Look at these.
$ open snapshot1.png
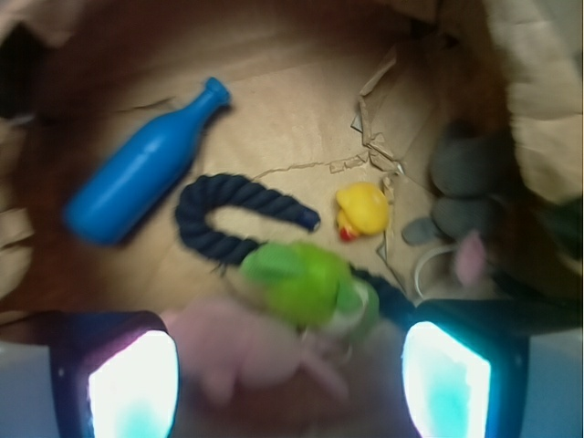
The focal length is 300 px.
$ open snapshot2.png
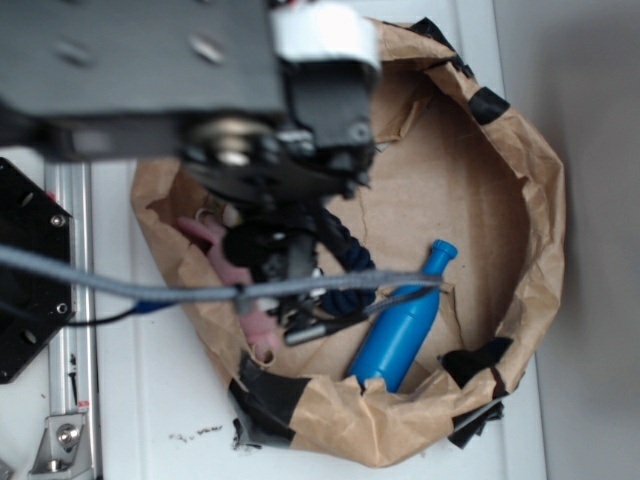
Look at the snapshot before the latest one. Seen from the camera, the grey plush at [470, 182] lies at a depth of 0.15 m.
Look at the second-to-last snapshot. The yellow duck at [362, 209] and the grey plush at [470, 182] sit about 0.06 m from each other.
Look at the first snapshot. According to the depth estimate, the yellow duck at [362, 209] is 0.17 m from the camera.
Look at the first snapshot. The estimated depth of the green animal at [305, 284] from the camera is 0.14 m.
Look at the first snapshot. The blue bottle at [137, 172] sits 0.17 m from the camera.
